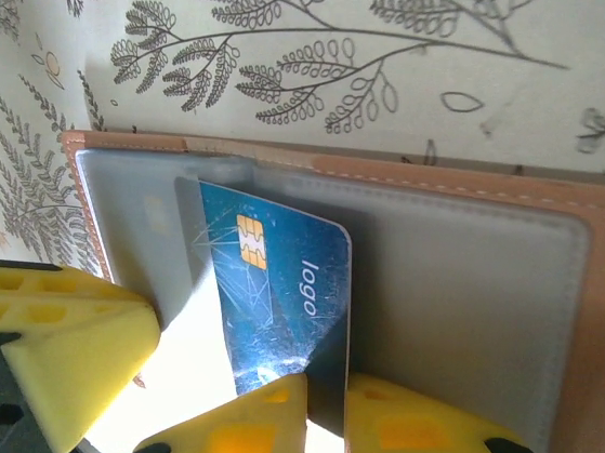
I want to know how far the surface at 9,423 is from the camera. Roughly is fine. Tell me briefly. About 4 inches.
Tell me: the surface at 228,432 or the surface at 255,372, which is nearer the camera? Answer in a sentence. The surface at 228,432 is closer.
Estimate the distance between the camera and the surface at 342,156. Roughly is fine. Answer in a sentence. It's 3 inches away.
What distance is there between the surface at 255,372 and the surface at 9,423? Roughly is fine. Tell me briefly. Just about 2 inches.
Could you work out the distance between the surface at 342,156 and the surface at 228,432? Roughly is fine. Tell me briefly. 2 inches or so.
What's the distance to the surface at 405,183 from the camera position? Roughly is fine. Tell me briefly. About 3 inches.
